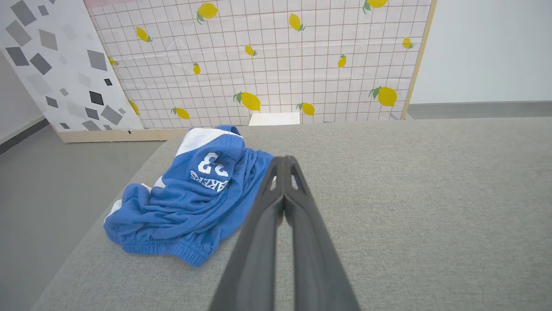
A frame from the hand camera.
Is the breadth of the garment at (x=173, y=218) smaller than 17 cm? Yes.
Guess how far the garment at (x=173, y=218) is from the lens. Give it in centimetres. About 21.5 cm.
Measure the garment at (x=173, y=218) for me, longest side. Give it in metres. About 0.173 m.
